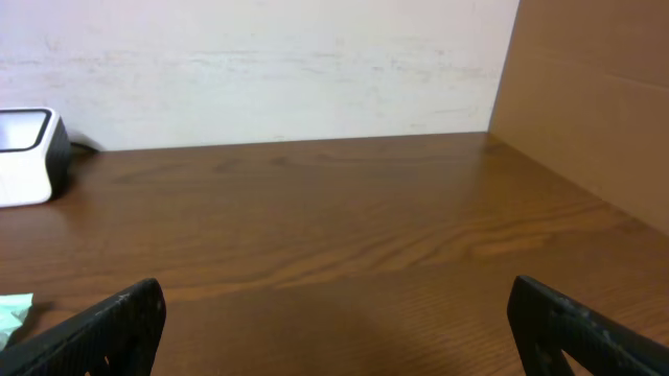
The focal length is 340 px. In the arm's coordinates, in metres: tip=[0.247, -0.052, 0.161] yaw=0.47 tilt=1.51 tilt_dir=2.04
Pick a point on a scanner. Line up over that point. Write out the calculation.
Scanner: pixel (25, 157)
Where the gripper would land: below the picture
Gap right in the picture ≈ -0.344 m
Gap up in the picture ≈ 0.275 m
Picture right, in the arm's axes = (cos(yaw), sin(yaw)) = (cos(0.47), sin(0.47)) = (0.892, 0.453)
Picture up, in the arm's axes = (-sin(yaw), cos(yaw)) = (-0.453, 0.892)
Move = gap right × picture right + gap up × picture up = -0.344 × (0.892, 0.453) + 0.275 × (-0.453, 0.892) = (-0.431, 0.089) m
New position = tip + move = (0.247, -0.052) + (-0.431, 0.089) = (-0.184, 0.037) m
Length of the move = √((-0.431)² + 0.089²) = 0.440 m
Lined up before moving (within 0.02 m)? 0.440 ≥ 0.02, so no
